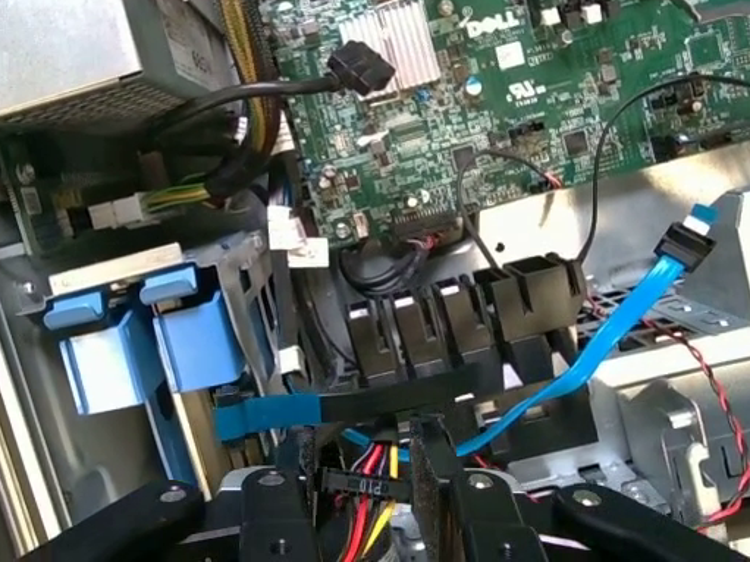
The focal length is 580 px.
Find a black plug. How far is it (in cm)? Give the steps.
Location: (360, 69)
Endpoints: (337, 49), (381, 88)
Size in the image = sqrt((381 - 337)^2 + (88 - 49)^2) = 59 px
True size: about 2.4 cm
Distance from the camera = focal length * true size / size in the image = 580 * 2.4 / 59 = 23.6 cm
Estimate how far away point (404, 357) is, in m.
0.25
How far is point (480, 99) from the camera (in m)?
0.30
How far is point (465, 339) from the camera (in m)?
0.24
